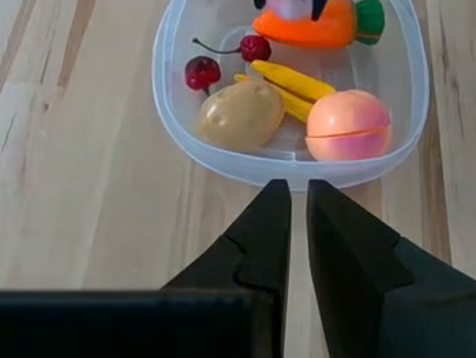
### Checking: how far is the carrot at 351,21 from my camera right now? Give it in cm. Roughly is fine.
31

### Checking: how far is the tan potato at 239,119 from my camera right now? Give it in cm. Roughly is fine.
27

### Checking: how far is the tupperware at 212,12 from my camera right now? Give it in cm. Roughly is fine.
35

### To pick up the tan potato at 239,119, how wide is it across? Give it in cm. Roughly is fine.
5

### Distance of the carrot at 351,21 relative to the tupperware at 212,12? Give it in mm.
112

